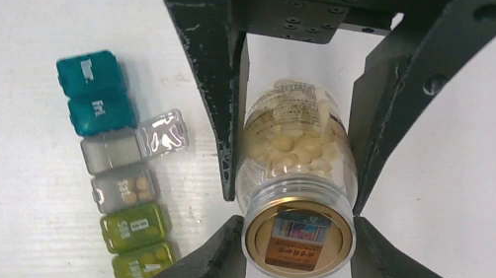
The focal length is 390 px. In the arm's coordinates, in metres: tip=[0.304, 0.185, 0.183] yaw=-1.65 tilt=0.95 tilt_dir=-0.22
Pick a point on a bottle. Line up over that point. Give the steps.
Bottle: at (296, 177)
Going straight down, the gripper lands at: (300, 225)
Error right in the image ≈ -0.004 m
Error up in the image ≈ 0.018 m
Image right, in the arm's axes = (cos(yaw), sin(yaw)) = (cos(-1.65), sin(-1.65)) = (-0.079, -0.997)
Image up, in the arm's axes = (-sin(yaw), cos(yaw)) = (0.997, -0.079)
Move = error right · image right + error up · image up = -0.004 · (-0.079, -0.997) + 0.018 · (0.997, -0.079) = (0.018, 0.003) m
New position = tip + move = (0.304, 0.185) + (0.018, 0.003) = (0.322, 0.188) m
Length of the move = √(0.018² + 0.003²) = 0.018 m
Lined up to begin with (within 0.02 m)? 0.018 < 0.02, so yes
